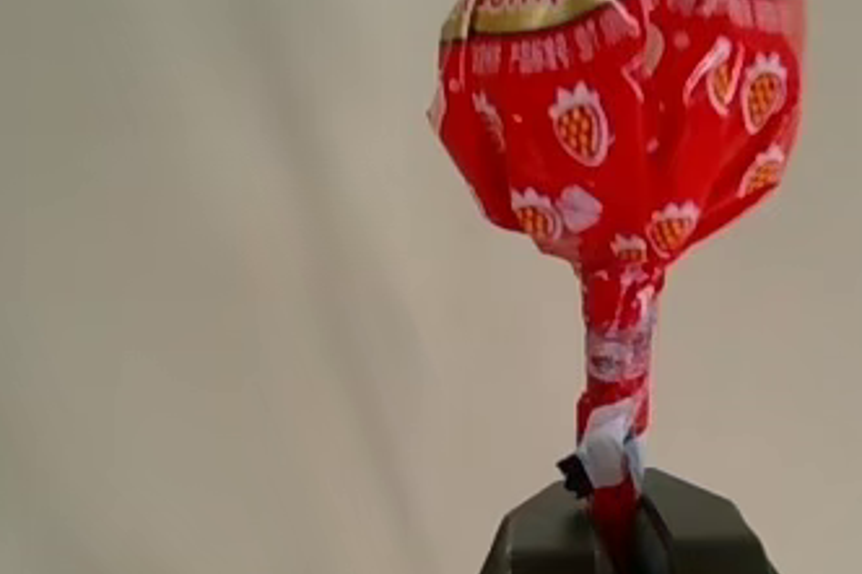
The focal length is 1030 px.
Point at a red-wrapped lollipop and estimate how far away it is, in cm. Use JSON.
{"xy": [624, 58], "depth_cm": 8.4}
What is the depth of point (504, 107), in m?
0.088
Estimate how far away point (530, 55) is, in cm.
8.6
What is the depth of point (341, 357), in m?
0.161
